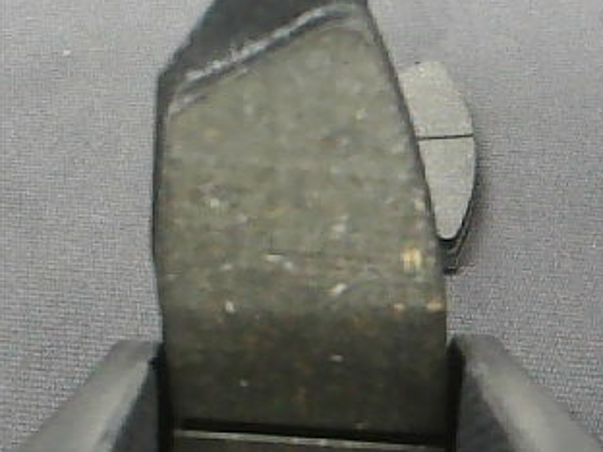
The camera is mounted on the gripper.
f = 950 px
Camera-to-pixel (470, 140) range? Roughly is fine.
The camera sees pixel (470, 140) at a depth of 415 millimetres.
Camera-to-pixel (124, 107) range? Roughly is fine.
The camera sees pixel (124, 107) at a depth of 455 millimetres.
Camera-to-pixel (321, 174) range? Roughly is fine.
The camera sees pixel (321, 174) at a depth of 113 millimetres.
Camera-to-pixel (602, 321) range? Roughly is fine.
The camera sees pixel (602, 321) at a depth of 374 millimetres.
